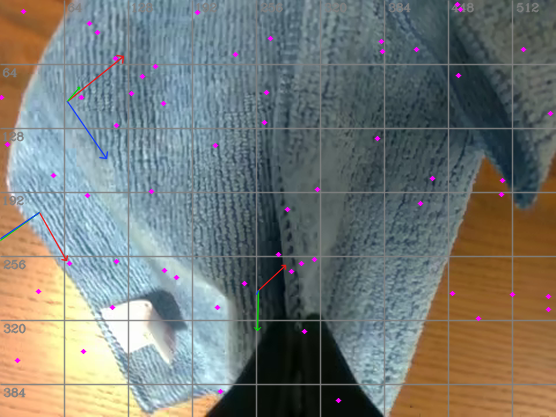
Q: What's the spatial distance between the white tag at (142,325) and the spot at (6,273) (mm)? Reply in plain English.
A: 61 mm
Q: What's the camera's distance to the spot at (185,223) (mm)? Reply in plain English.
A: The depth is 134 mm.
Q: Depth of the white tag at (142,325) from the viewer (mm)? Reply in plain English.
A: It's roughly 150 mm from the lens.
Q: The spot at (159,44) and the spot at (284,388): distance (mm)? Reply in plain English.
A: I'd say 122 mm.
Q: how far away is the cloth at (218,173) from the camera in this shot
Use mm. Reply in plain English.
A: Maybe 134 mm.
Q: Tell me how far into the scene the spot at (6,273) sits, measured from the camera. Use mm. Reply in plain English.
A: It's 157 mm away.
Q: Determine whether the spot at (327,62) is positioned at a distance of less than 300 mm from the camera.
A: yes
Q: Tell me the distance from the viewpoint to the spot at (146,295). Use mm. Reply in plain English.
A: About 148 mm.
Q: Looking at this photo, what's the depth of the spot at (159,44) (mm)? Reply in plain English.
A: Depth: 135 mm.
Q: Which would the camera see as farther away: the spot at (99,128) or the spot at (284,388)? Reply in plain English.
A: Farther: the spot at (99,128)
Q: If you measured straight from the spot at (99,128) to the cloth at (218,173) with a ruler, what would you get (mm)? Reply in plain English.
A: Around 44 mm.
